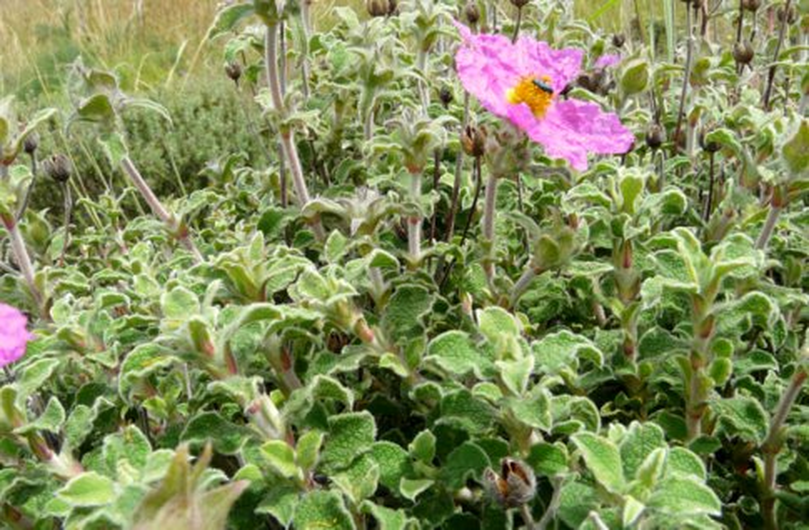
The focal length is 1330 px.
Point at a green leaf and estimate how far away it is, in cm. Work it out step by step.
Position in the image: (217, 432)
Edge pixels: (185, 425), (252, 437)
Size in pixels = sqrt((252 - 185)**2 + (437 - 425)**2) = 68 px
Physical size ~ 1.5 cm
Depth = focal length * physical size / size in pixels = 1330 * 1.5 / 68 = 29.3 cm
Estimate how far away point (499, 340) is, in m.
0.295
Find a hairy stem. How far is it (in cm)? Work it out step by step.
Position in the image: (287, 134)
Edge pixels: (267, 25), (317, 239)
Size in pixels = sqrt((317 - 267)**2 + (239 - 25)**2) = 220 px
Physical size ~ 6.2 cm
Depth = focal length * physical size / size in pixels = 1330 * 6.2 / 220 = 37.5 cm
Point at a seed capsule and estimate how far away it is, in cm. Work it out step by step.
Position in the image: (511, 484)
Edge pixels: (484, 479), (536, 487)
Size in pixels = sqrt((536 - 484)**2 + (487 - 479)**2) = 53 px
Physical size ~ 1.1 cm
Depth = focal length * physical size / size in pixels = 1330 * 1.1 / 53 = 27.6 cm
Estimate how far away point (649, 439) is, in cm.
28.8
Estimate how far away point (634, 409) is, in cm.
34.8
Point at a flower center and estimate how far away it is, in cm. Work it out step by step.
Position in the image: (532, 94)
Edge pixels: (506, 92), (552, 95)
Size in pixels = sqrt((552 - 506)**2 + (95 - 92)**2) = 46 px
Physical size ~ 1.2 cm
Depth = focal length * physical size / size in pixels = 1330 * 1.2 / 46 = 34.7 cm
